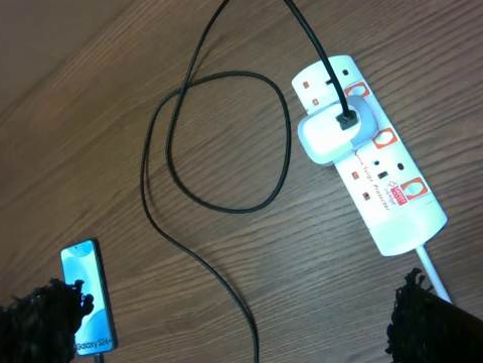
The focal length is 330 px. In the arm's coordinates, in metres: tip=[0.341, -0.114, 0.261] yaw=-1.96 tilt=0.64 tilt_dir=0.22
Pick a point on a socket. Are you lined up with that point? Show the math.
Socket: pixel (385, 187)
Where the gripper would land if it went straight down: (340, 233)
Error right in the image ≈ 0.045 m
Error up in the image ≈ 0.046 m
Image right, in the arm's axes = (cos(yaw), sin(yaw)) = (cos(-1.96), sin(-1.96)) = (-0.379, -0.925)
Image up, in the arm's axes = (-sin(yaw), cos(yaw)) = (0.925, -0.379)
Move = error right × image right + error up × image up = 0.045 × (-0.379, -0.925) + 0.046 × (0.925, -0.379) = (0.025, -0.059) m
Target = tip + move = (0.341, -0.114) + (0.025, -0.059) = (0.366, -0.173) m
Length of the move = √(0.025² + (-0.059)²) = 0.064 m
Lined up (within 0.02 m)? 0.064 ≥ 0.02, so no
